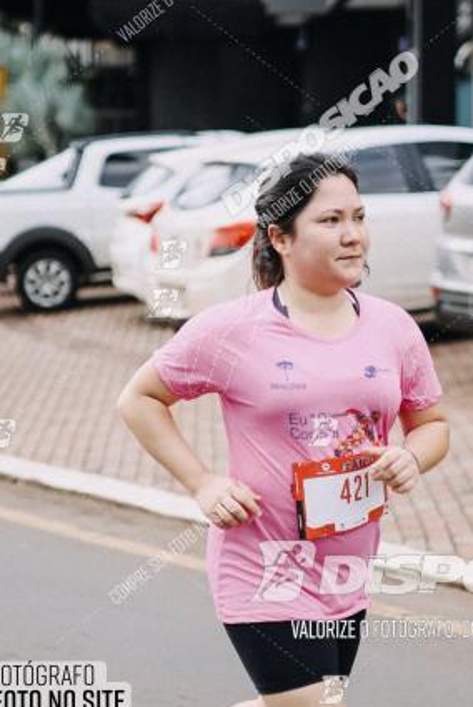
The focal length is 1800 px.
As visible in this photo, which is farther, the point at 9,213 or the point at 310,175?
the point at 9,213

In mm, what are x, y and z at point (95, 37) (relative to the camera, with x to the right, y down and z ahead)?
(-4709, -10588, 60289)

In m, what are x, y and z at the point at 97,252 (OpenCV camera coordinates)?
(-1.46, -1.07, 18.92)

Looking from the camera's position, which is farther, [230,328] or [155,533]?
[155,533]

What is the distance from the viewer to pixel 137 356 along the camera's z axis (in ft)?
50.3

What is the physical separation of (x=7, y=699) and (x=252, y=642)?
249cm

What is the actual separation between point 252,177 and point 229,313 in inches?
424

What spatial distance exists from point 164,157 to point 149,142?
2.15 meters

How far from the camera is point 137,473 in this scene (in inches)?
417

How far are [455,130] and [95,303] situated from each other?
18.6 feet

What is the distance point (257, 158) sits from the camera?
1500 cm

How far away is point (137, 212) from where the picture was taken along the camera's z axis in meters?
16.4

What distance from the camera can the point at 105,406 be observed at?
13.0 meters

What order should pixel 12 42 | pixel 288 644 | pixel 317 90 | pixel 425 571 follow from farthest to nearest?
pixel 12 42 → pixel 317 90 → pixel 425 571 → pixel 288 644

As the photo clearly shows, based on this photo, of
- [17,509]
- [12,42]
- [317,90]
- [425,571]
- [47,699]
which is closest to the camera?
[47,699]

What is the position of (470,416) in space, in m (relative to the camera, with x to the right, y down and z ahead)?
(1.52, 0.41, 11.69)

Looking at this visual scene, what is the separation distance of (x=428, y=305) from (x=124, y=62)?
157 feet

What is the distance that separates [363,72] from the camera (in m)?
47.0

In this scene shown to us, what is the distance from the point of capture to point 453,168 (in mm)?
15035

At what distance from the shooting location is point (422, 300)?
575 inches

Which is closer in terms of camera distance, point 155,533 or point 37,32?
point 155,533

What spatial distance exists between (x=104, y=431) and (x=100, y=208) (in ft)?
23.8

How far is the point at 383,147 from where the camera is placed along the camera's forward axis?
14813 millimetres
